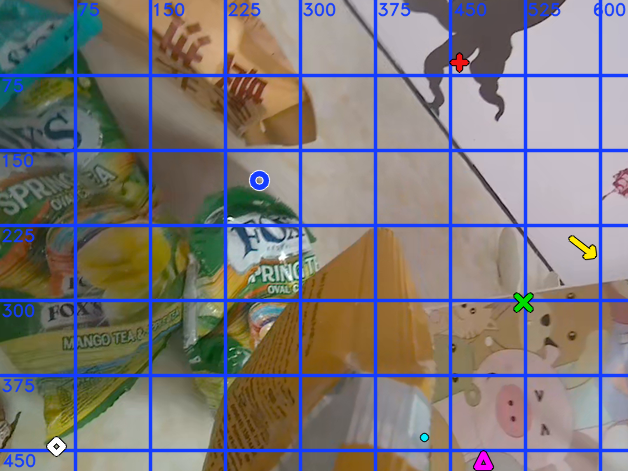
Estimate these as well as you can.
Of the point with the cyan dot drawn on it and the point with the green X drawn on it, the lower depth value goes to the point with the cyan dot drawn on it.
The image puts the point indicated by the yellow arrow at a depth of 83.4 cm.
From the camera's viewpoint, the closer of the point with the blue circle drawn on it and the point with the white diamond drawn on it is the point with the white diamond drawn on it.
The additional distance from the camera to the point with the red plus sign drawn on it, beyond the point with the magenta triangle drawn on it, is 34.6 cm.
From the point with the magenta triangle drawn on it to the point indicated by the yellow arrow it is 70.8 cm.
